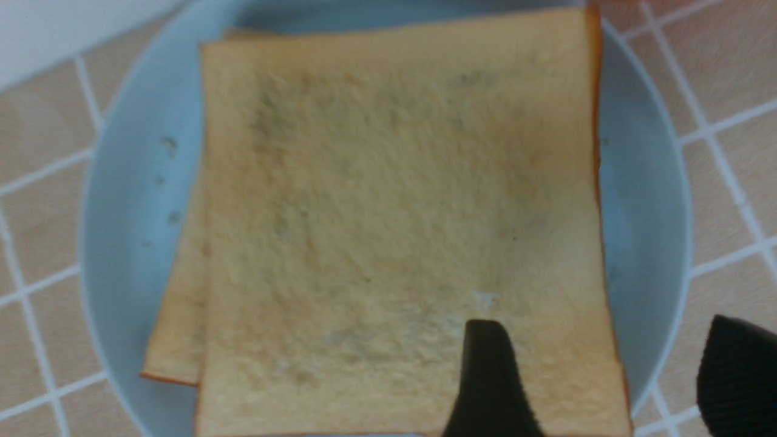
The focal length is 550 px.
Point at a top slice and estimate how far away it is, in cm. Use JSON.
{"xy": [388, 213], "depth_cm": 15.4}
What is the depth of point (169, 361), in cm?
16.1
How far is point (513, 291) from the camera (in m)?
0.147
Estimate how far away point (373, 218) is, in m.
0.155
